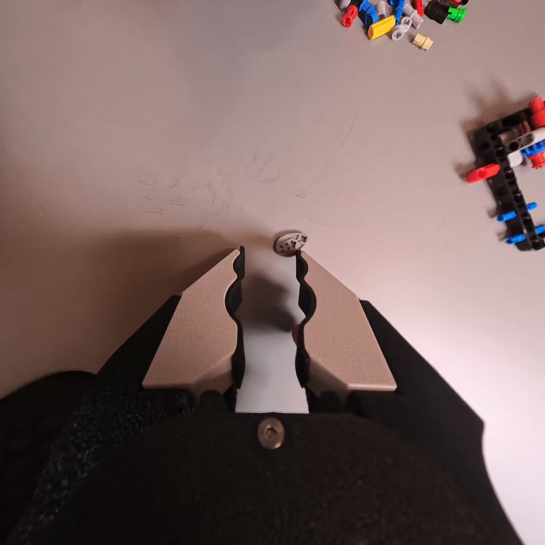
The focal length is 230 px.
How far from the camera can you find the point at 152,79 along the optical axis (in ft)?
0.53

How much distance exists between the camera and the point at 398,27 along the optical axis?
0.503 ft

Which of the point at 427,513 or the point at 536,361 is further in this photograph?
the point at 536,361

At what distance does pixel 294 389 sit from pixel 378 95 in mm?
213

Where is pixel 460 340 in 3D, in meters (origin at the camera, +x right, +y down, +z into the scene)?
(0.129, 0.047, 0.157)

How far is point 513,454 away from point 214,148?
294 millimetres

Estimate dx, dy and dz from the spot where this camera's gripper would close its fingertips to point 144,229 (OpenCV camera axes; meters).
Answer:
(-0.090, -0.016, 0.009)

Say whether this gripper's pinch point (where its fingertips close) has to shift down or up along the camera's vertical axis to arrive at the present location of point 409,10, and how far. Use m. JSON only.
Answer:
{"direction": "up", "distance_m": 0.163}

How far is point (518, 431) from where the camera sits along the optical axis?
0.510ft

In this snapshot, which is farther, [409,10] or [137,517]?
[409,10]

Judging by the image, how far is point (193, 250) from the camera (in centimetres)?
16.1

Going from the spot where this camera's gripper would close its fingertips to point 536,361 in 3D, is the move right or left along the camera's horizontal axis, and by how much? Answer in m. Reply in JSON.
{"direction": "right", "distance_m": 0.180}

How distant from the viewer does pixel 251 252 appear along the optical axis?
160 millimetres

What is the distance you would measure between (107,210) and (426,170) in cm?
22.5

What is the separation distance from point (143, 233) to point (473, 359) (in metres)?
0.24

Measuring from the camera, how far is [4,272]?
0.530 feet

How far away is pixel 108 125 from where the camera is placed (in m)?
0.16

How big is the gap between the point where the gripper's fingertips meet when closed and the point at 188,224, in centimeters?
6.2

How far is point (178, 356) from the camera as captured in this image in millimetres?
70

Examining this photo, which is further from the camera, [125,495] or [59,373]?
[59,373]

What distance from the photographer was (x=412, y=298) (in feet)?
0.52

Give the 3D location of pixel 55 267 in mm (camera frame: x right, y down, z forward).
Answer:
(-153, -4, 161)

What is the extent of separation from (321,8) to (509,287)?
235 mm

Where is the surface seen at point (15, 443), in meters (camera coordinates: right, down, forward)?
(-0.157, 0.104, 0.139)

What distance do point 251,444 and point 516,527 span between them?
0.24 meters
